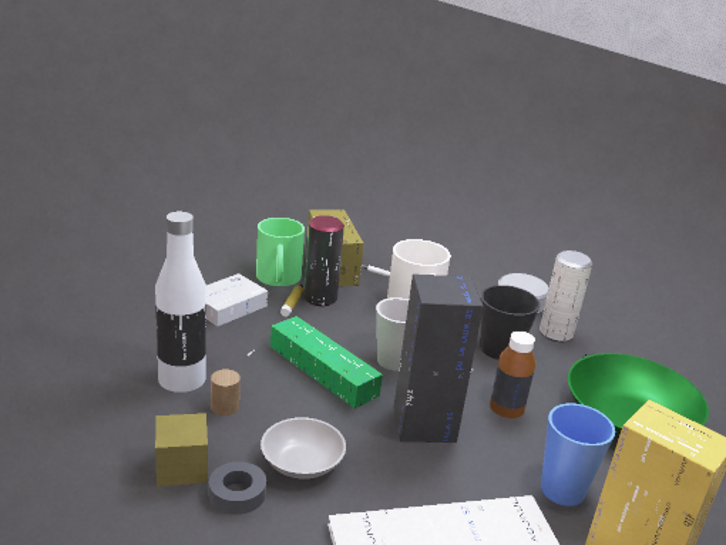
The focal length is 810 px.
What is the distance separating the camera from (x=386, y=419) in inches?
40.23

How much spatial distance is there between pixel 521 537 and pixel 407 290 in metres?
0.462

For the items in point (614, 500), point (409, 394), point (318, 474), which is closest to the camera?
point (614, 500)

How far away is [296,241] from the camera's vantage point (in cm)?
127.2

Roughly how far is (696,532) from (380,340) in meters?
0.468

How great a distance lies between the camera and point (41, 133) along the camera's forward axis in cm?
179.9

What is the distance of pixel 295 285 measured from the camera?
1.305 metres

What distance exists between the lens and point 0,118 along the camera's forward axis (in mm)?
1853

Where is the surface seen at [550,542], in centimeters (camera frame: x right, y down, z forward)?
(19.7, 28.5, 84.2)

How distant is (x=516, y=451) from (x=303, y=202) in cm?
77.4

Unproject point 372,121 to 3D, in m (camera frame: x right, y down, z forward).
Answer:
(0.024, -0.392, 2.111)

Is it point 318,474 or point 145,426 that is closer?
point 318,474

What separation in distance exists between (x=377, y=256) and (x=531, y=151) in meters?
0.772

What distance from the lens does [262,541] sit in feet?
2.709

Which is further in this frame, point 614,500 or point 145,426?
point 145,426

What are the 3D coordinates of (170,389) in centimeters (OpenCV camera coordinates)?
(-24.5, 14.8, 103.1)

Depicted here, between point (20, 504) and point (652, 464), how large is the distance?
0.638 meters

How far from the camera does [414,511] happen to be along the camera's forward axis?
865mm

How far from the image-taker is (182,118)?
6.495ft

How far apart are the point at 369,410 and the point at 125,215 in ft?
2.226

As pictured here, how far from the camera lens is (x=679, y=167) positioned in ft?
6.672

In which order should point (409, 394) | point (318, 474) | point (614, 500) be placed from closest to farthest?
point (614, 500)
point (318, 474)
point (409, 394)
